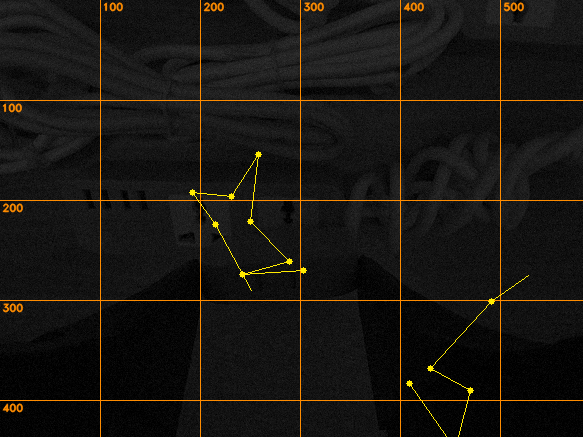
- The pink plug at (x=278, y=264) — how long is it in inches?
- 2.4 in
